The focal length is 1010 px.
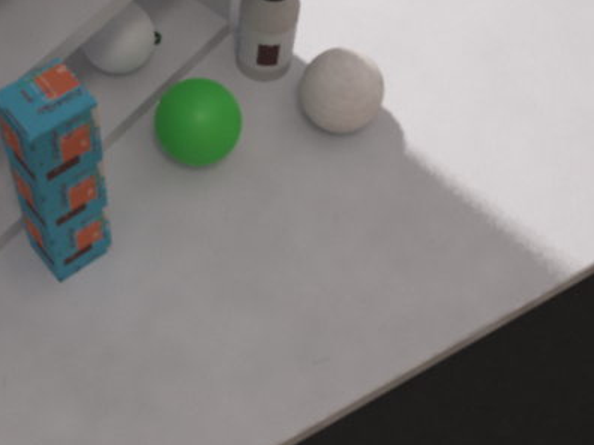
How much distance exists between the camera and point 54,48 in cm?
63.0

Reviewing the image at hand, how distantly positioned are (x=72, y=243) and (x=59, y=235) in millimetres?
23

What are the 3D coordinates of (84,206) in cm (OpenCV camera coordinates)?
(-14.0, -1.1, 66.5)

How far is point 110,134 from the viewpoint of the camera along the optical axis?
774 millimetres

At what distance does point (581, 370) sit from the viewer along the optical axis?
1.780 m

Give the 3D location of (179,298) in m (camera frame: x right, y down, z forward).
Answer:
(-0.085, 0.055, 0.734)

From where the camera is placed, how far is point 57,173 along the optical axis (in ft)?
2.002

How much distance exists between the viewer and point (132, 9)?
2.509ft

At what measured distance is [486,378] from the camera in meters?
1.753

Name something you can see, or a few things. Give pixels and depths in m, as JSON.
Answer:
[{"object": "box", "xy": [56, 167], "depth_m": 0.604}, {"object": "ball", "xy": [342, 89], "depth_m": 0.764}]

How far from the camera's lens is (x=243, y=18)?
78.1cm

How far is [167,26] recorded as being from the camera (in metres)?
0.828
